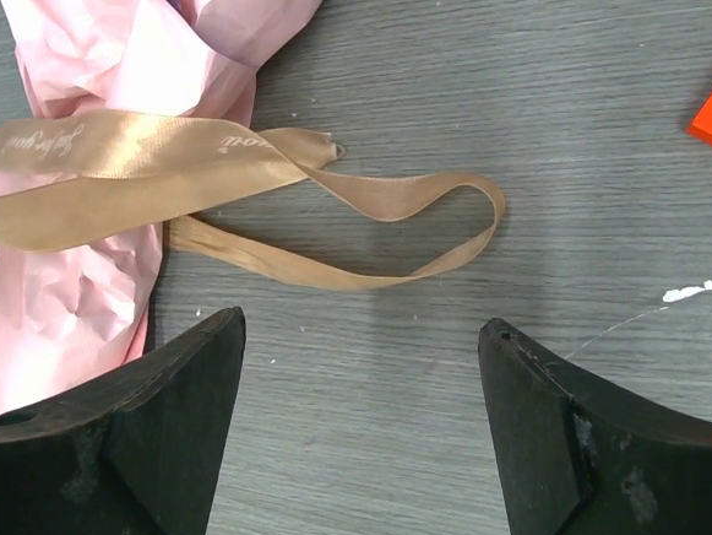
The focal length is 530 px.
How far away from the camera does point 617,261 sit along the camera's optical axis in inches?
8.03

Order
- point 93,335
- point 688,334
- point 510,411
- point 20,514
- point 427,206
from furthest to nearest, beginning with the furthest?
point 93,335 > point 427,206 > point 688,334 > point 510,411 > point 20,514

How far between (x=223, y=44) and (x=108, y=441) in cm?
16.3

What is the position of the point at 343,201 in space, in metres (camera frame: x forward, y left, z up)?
(0.246, 0.006, 0.030)

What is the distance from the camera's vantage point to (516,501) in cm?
11.2

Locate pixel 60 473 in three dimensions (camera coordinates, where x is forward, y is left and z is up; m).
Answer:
(0.063, 0.035, -0.024)

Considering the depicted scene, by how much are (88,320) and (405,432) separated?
158mm

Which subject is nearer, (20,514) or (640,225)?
(20,514)

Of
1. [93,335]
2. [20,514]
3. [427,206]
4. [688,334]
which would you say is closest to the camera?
[20,514]

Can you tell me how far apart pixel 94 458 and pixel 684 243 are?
0.670ft

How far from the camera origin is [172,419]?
0.320 feet

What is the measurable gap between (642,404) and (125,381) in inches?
3.49

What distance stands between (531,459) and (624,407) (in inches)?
1.04

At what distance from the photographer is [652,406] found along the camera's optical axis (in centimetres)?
8.4

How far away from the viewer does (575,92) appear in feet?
0.680

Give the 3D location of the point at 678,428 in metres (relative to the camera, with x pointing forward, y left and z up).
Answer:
(0.070, -0.044, -0.022)

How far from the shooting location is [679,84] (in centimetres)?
19.3

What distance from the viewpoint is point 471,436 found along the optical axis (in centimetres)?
22.8

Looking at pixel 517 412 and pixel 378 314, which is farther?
pixel 378 314

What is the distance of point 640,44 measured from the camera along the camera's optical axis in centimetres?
19.8

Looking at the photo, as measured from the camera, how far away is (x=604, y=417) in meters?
0.076

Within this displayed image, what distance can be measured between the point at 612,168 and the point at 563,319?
0.062 m

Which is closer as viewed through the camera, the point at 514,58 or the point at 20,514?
the point at 20,514
